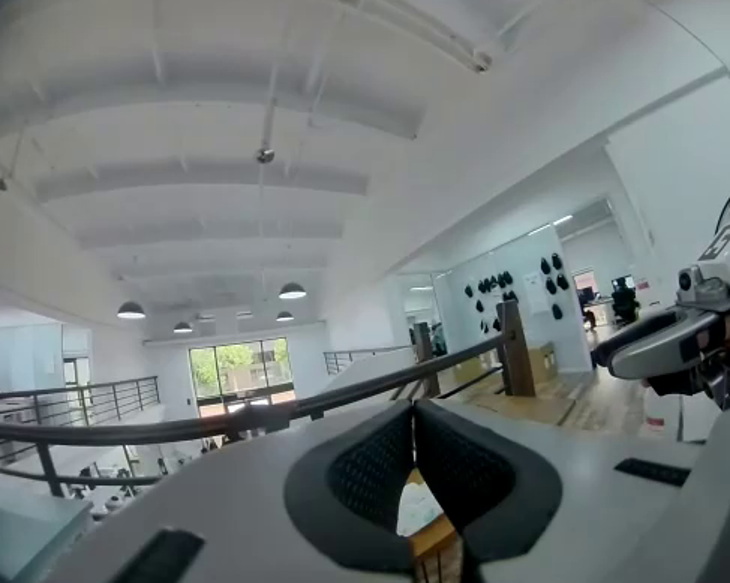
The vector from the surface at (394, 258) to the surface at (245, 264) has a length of 401 centimeters.
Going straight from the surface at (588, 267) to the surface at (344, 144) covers 668 centimeters.
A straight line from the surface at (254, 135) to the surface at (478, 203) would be 270 centimeters long.
